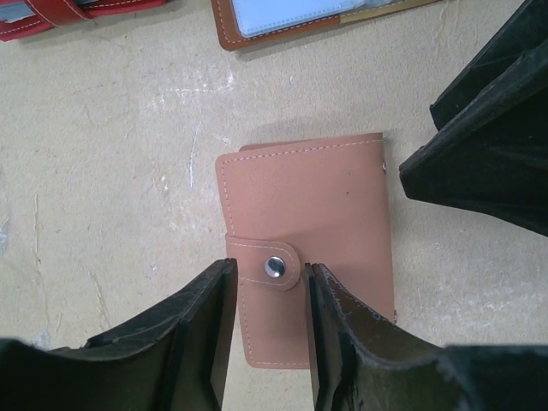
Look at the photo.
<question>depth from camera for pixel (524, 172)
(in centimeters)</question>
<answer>9.4 centimeters, roughly.</answer>
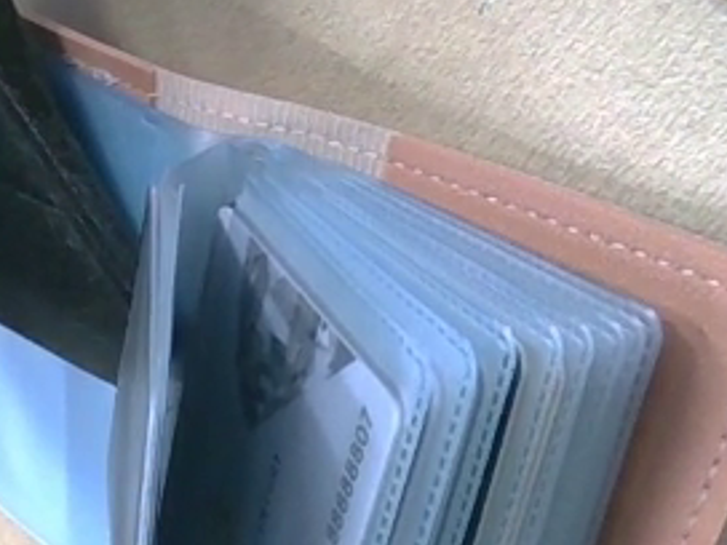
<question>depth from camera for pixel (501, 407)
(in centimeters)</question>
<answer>12.1 centimeters, roughly.</answer>
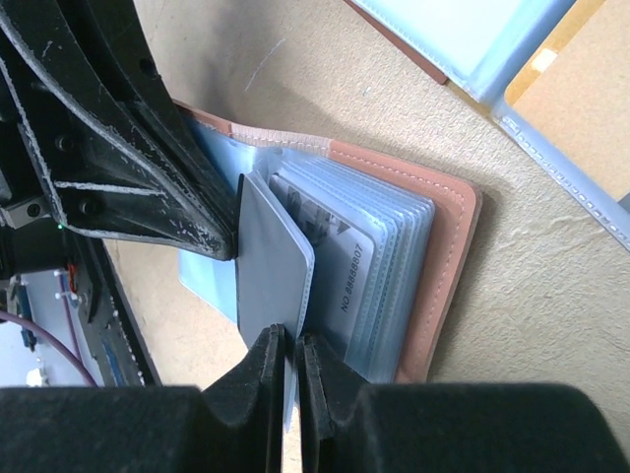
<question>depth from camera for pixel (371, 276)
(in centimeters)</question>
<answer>12.1 centimeters, roughly.</answer>
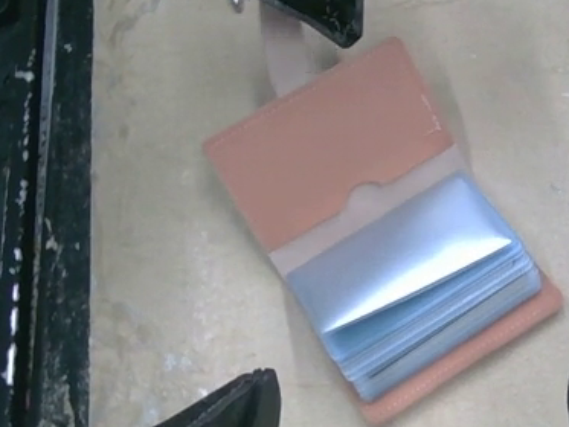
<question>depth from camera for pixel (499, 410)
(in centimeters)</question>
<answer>27.8 centimeters, roughly.</answer>
